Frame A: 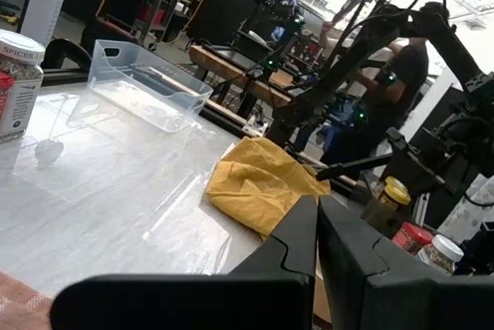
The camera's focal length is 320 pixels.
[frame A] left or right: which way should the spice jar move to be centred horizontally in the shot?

right

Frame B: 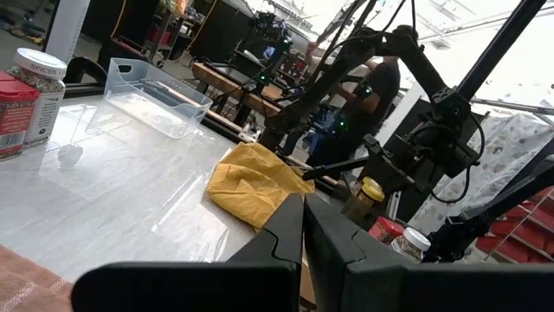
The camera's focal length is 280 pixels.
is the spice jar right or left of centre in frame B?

left

